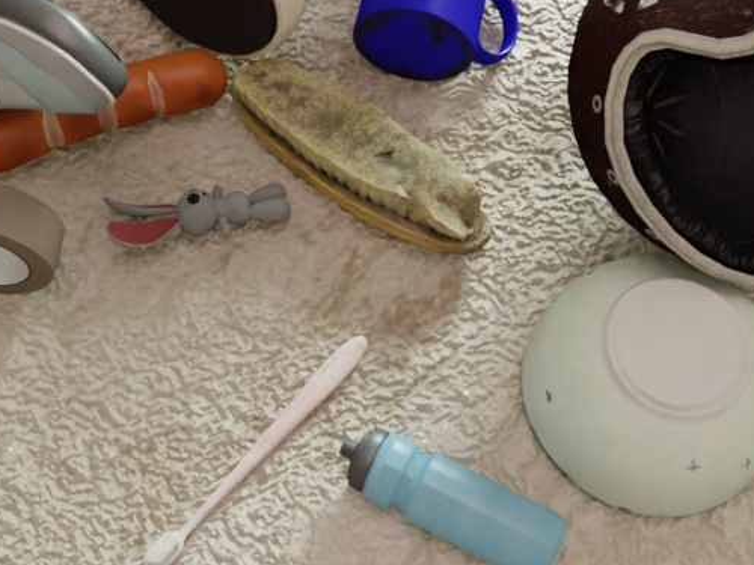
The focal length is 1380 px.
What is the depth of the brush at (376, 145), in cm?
86.2
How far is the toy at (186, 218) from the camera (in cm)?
84.5
